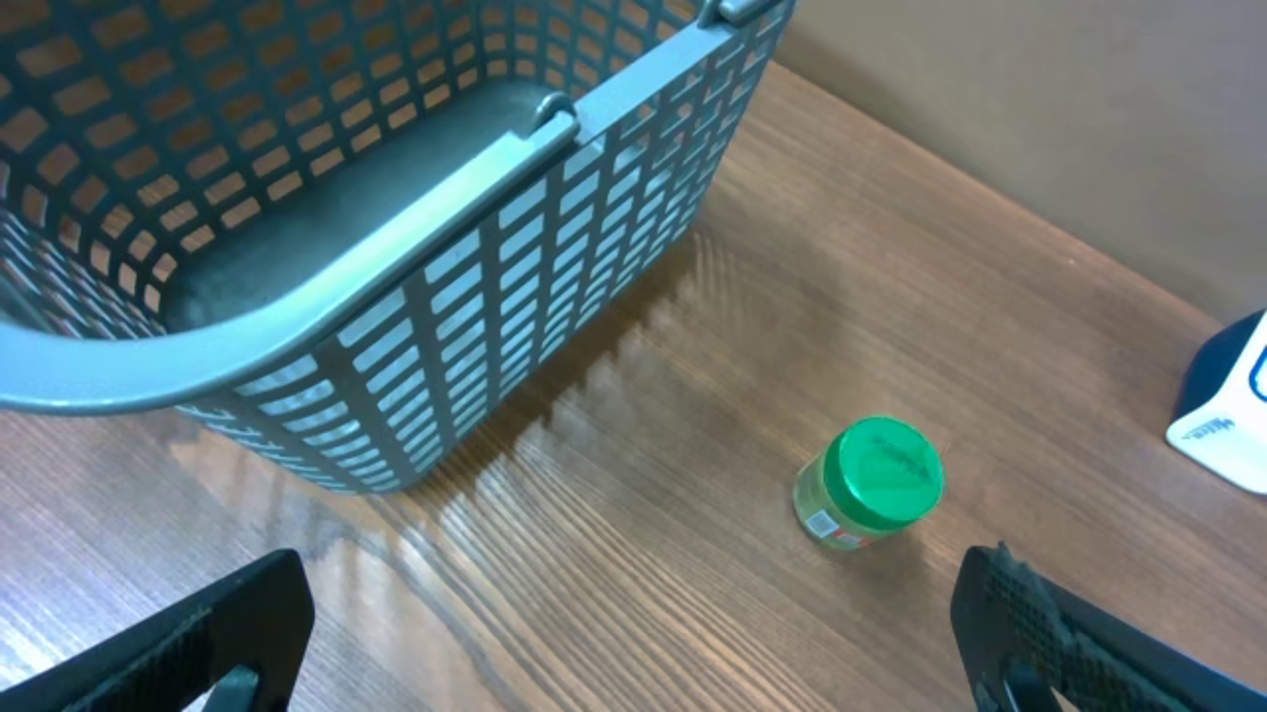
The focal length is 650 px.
Looking at the picture, what's the actual width of the jar seen at (874, 481)? [mm] Return JSON. Answer: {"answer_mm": 64}
What's the 3D distance the jar seen at (874, 481) to the grey basket seen at (341, 194)? [mm] Return JSON. Answer: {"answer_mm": 443}
Please tell me the depth of the jar seen at (874, 481) as seen from the camera. [mm] Return JSON. Answer: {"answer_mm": 376}
Camera-to-grey basket seen at (341, 194) range? [mm] Return JSON. Answer: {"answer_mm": 507}
how big is the jar seen at (874, 481) lengthwise
[mm] Return JSON. Answer: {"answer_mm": 97}
